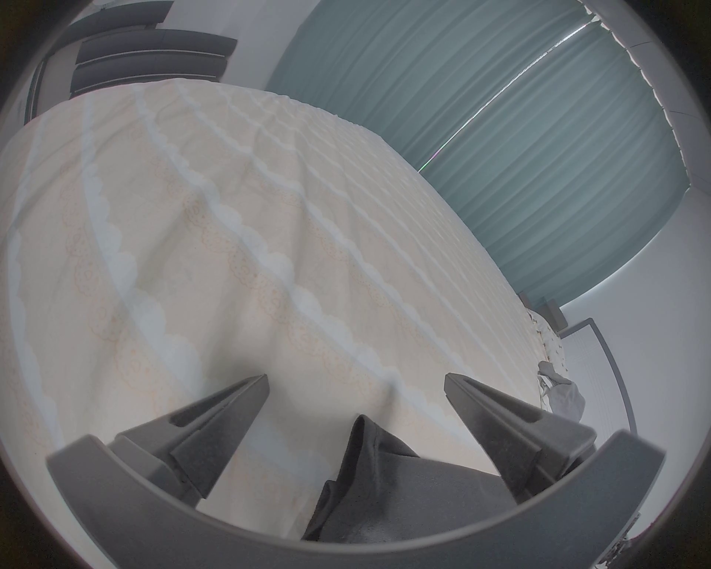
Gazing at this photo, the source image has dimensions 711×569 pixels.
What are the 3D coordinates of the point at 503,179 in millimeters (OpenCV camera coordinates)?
(952, -674, 950)

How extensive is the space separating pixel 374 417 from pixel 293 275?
0.358 feet

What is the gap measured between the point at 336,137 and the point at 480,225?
1.212 meters

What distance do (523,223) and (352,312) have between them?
1.488 m

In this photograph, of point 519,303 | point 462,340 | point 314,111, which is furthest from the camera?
point 519,303

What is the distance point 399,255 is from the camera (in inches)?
9.40

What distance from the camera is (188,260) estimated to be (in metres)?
0.088

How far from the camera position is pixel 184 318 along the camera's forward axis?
0.247 feet

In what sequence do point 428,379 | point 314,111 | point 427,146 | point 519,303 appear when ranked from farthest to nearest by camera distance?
point 427,146, point 519,303, point 314,111, point 428,379

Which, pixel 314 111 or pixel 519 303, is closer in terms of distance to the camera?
pixel 314 111

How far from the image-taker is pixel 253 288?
4.19 inches

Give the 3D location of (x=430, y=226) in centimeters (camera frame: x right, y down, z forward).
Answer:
(17.4, -13.3, 41.4)

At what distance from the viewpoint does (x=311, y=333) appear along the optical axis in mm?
117

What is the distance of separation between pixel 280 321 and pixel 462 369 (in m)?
0.209

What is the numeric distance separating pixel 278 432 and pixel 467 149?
150.0 centimetres

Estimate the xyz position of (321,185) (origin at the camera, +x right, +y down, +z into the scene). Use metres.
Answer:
(-0.040, -0.121, 0.219)

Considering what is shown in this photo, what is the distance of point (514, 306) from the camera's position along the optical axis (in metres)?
0.717

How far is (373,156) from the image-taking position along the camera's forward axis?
49.2cm

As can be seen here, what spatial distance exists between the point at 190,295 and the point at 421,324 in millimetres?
194

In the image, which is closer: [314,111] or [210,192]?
[210,192]

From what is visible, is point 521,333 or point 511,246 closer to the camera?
point 521,333

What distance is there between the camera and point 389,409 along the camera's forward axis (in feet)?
0.391

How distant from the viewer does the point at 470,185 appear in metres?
1.077
